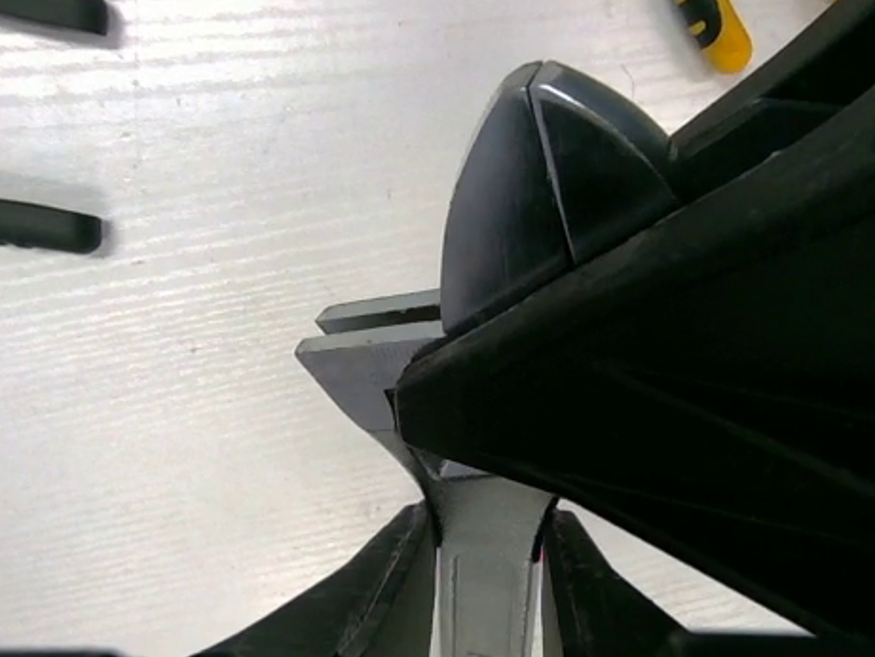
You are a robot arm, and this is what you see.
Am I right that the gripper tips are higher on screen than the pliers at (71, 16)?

No

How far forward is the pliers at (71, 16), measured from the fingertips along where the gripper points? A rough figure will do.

10 cm

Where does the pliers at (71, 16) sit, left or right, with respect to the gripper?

Left

